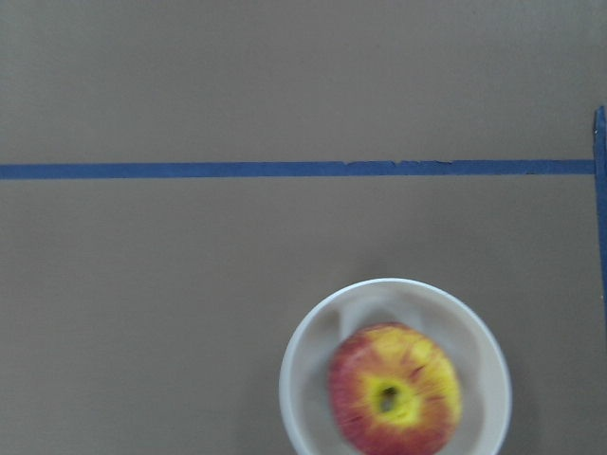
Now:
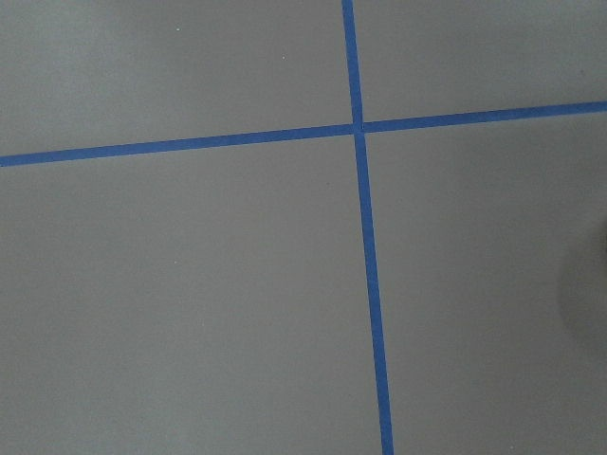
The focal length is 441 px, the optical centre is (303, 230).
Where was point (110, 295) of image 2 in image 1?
out of view
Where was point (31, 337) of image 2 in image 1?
out of view
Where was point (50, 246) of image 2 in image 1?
out of view
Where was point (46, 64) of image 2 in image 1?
out of view
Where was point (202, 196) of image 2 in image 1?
out of view
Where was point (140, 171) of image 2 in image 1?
out of view
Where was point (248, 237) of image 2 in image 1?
out of view
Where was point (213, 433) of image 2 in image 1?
out of view
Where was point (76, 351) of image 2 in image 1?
out of view
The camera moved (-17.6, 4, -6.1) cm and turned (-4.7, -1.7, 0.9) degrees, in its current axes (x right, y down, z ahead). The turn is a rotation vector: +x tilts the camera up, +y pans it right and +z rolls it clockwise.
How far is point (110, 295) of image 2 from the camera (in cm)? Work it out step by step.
Same point in image 1: out of view, so can't triangulate
Depth by eye ≈ 40.1 cm
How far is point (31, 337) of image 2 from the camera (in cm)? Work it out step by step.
Same point in image 1: out of view, so can't triangulate
Depth by eye ≈ 40.1 cm
